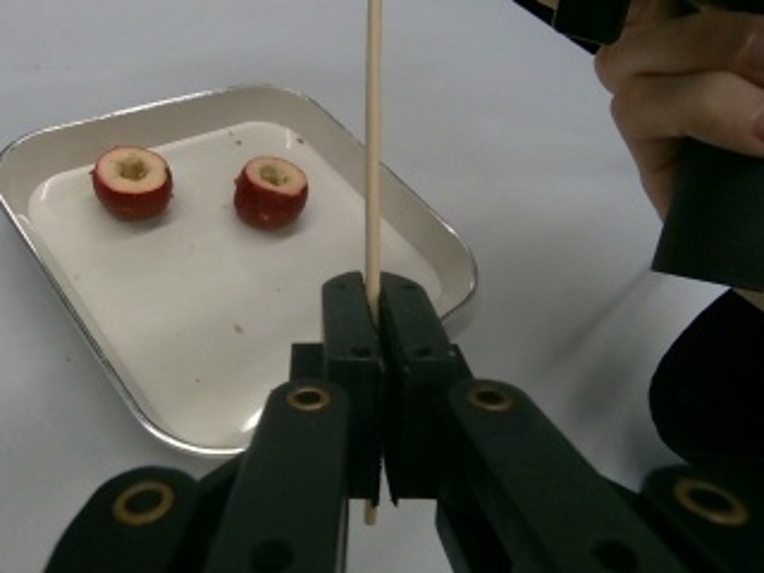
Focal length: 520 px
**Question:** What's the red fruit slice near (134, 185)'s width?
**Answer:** 2.7 centimetres

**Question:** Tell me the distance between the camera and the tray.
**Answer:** 19.3 centimetres

